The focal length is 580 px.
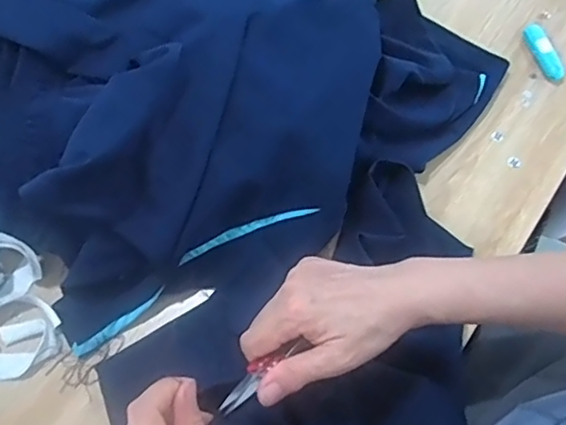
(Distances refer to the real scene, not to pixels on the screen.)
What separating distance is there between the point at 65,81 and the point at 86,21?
52 mm

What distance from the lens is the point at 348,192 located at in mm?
528

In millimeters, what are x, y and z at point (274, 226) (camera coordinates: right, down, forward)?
(-7, 13, 513)

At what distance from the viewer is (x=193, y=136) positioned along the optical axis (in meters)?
0.477

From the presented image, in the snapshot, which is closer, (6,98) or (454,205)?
(6,98)

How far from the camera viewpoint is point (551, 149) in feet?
1.906

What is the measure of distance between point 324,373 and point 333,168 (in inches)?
8.15

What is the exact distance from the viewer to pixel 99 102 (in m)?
0.432

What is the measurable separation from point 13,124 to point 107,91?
0.096 m

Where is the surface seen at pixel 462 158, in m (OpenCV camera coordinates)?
(0.175, -0.052, 0.569)

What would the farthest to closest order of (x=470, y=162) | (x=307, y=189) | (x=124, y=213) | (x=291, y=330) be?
(x=470, y=162) > (x=307, y=189) > (x=124, y=213) > (x=291, y=330)

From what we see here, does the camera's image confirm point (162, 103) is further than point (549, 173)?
No

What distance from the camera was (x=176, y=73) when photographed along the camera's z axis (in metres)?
0.463

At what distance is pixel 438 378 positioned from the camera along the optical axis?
0.456 metres

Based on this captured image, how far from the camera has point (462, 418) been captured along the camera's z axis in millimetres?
429

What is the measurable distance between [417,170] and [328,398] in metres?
0.244

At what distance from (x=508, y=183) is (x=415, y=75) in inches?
5.42

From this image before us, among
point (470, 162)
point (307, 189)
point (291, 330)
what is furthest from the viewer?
point (470, 162)

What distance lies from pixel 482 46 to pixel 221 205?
325mm

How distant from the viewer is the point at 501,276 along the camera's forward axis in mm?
382

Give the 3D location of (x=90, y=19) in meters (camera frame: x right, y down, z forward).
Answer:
(-0.159, -0.159, 0.483)

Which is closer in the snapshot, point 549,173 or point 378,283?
point 378,283

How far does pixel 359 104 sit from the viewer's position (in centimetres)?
53.9
